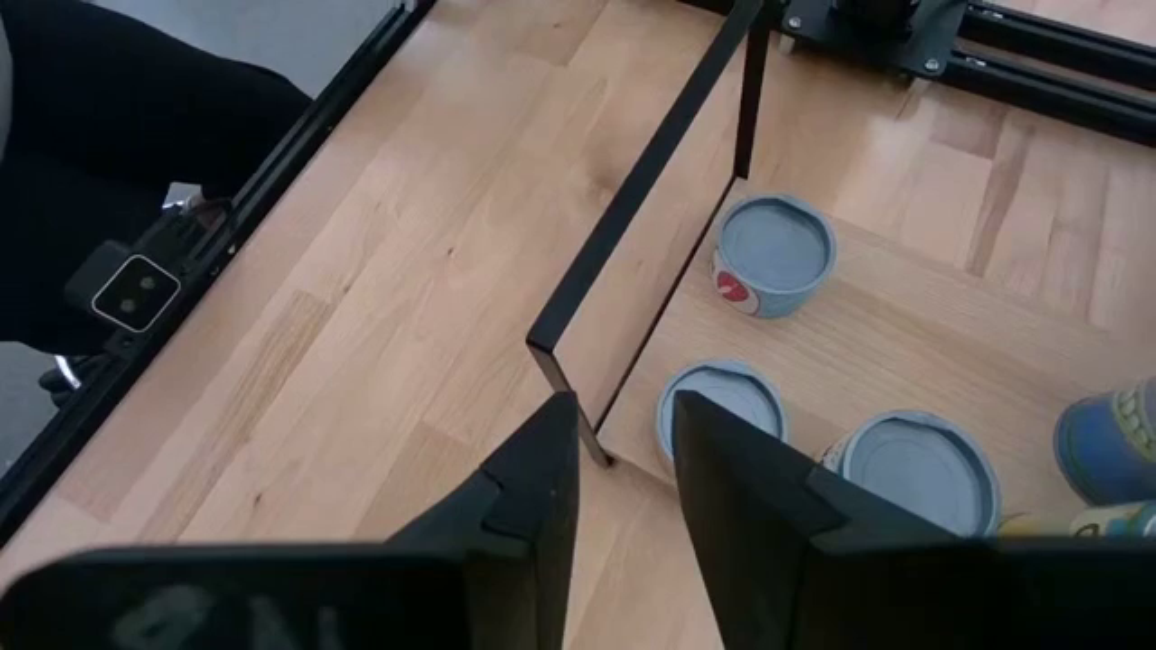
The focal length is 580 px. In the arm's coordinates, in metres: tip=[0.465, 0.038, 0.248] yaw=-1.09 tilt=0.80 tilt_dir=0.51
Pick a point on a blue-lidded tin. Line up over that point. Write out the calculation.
Blue-lidded tin: at (1106, 436)
Going straight down, the gripper lands at: (611, 541)
Gap right in the picture: about 0.239 m
Gap up in the picture: about 0.040 m
Picture right, in the arm's axes = (cos(yaw), sin(yaw)) = (cos(-1.09), sin(-1.09)) = (0.462, -0.887)
Picture up, in the arm's axes = (-sin(yaw), cos(yaw)) = (0.887, 0.462)
Move = gap right * picture right + gap up * picture up = 0.239 * (0.462, -0.887) + 0.040 * (0.887, 0.462) = (0.146, -0.194) m
New position = tip + move = (0.465, 0.038) + (0.146, -0.194) = (0.611, -0.156) m
Distance to move = sqrt(0.146^2 + (-0.194)^2) = 0.243 m
Lined up before the move (within 0.02 m)? 0.243 >= 0.02, so no
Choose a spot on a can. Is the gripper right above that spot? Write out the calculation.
Can: at (772, 262)
Going straight down, the gripper lands at: (611, 541)
Gap right in the picture: about 0.092 m
Gap up in the picture: about 0.140 m
Picture right, in the arm's axes = (cos(yaw), sin(yaw)) = (cos(-1.09), sin(-1.09)) = (0.462, -0.887)
Picture up, in the arm's axes = (-sin(yaw), cos(yaw)) = (0.887, 0.462)
Move = gap right * picture right + gap up * picture up = 0.092 * (0.462, -0.887) + 0.140 * (0.887, 0.462) = (0.167, -0.017) m
New position = tip + move = (0.465, 0.038) + (0.167, -0.017) = (0.632, 0.021) m
Distance to move = sqrt(0.167^2 + (-0.017)^2) = 0.168 m
Lined up (within 0.02 m)? 0.168 >= 0.02, so no
